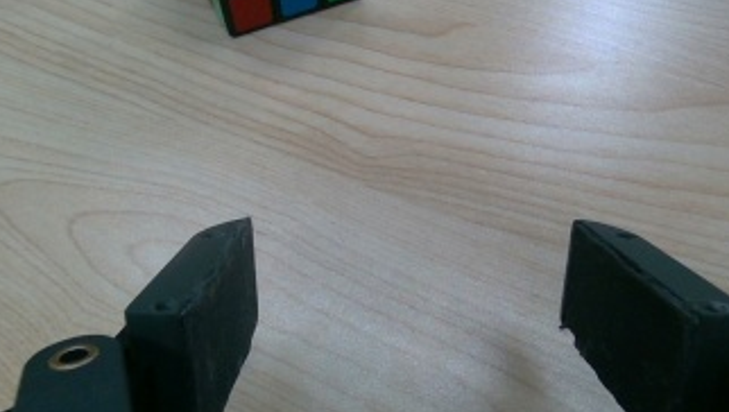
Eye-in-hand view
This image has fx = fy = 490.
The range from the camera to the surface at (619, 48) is 179 mm.
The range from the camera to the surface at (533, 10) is 193 mm.
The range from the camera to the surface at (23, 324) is 123 mm.
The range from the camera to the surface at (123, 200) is 145 mm.
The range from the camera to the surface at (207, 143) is 156 mm.
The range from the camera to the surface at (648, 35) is 184 mm.
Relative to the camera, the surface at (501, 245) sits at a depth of 134 mm.
